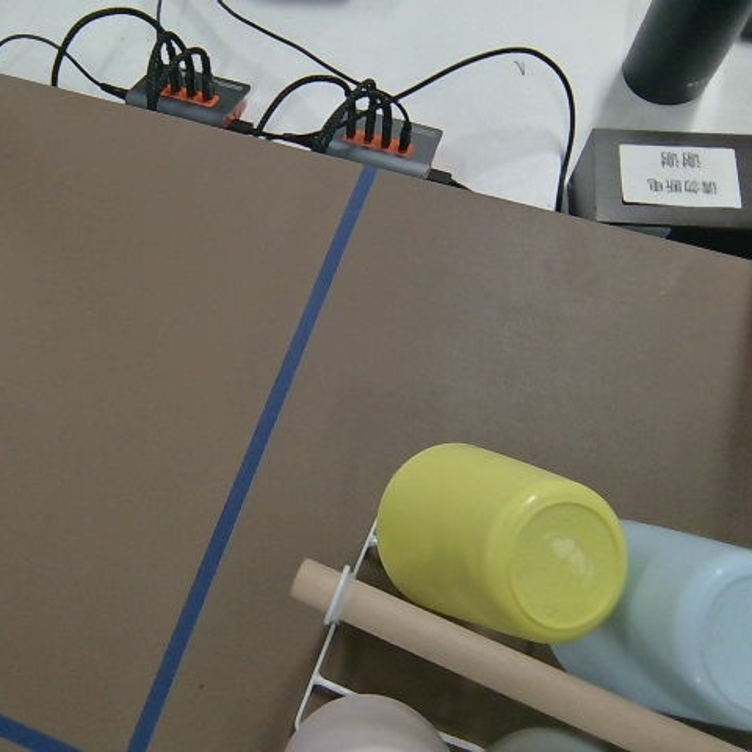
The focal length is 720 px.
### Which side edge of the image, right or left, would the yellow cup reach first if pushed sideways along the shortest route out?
right

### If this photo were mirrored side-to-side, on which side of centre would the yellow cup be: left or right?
left

